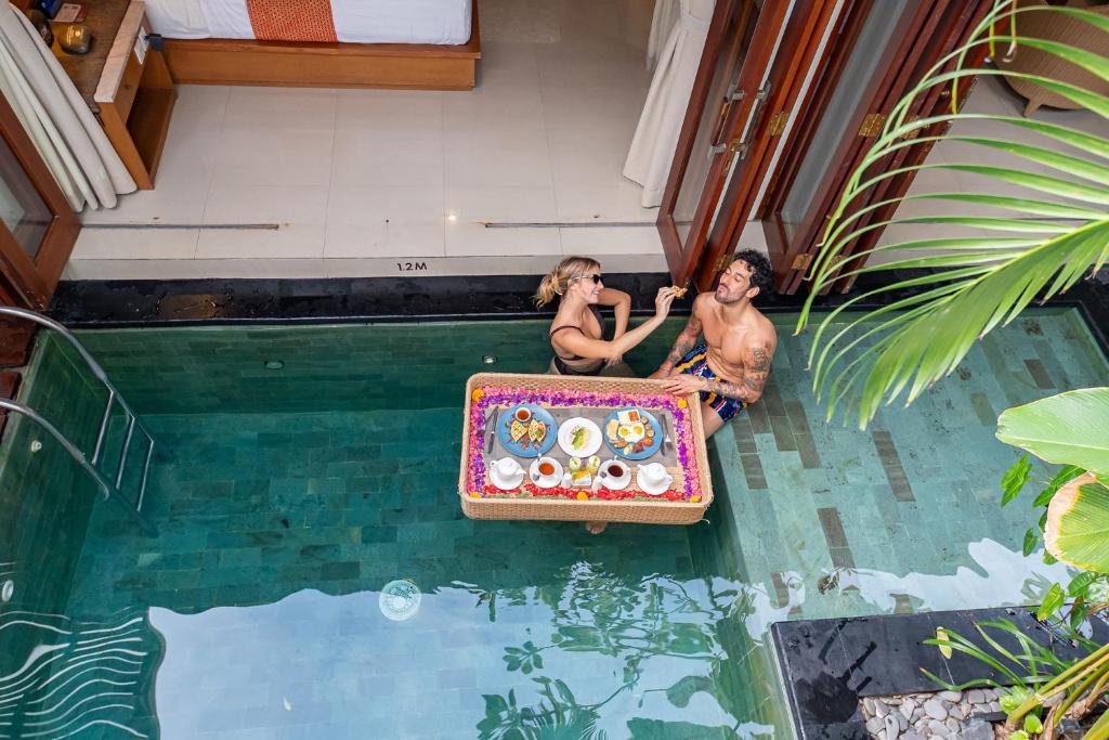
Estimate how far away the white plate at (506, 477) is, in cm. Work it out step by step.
Endpoints: (488, 475), (524, 475)
True size: about 15.2 cm
Apparent size = 524 - 488 = 36 px
Focal length: about 760 px
Depth = focal length * true size / apparent size = 760 * 15.2 / 36 = 320.9 cm
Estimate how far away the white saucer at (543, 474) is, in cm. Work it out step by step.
Endpoints: (528, 472), (563, 472)
True size: about 15.2 cm
Apparent size = 563 - 528 = 35 px
Depth = focal length * true size / apparent size = 760 * 15.2 / 35 = 330.1 cm
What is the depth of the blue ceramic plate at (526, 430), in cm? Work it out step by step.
Endpoints: (496, 430), (557, 430)
True size: about 27.5 cm
Apparent size = 557 - 496 = 61 px
Depth = focal length * true size / apparent size = 760 * 27.5 / 61 = 342.6 cm
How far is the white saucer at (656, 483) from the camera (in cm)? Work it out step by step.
Endpoints: (636, 481), (672, 481)
True size: about 15.6 cm
Apparent size = 672 - 636 = 36 px
Depth = focal length * true size / apparent size = 760 * 15.6 / 36 = 329.3 cm
